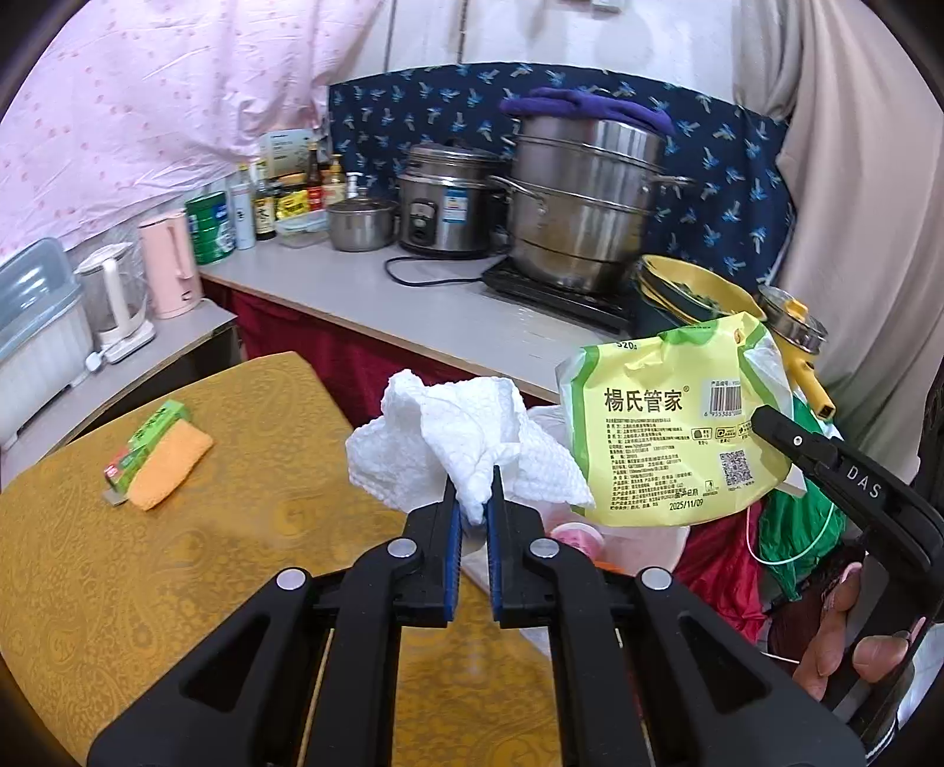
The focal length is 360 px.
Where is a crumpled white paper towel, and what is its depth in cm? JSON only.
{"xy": [465, 448], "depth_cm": 12.5}
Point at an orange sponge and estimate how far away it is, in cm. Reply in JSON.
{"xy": [171, 465], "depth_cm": 29.9}
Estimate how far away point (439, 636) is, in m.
0.235
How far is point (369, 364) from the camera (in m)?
0.720
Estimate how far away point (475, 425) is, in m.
0.134
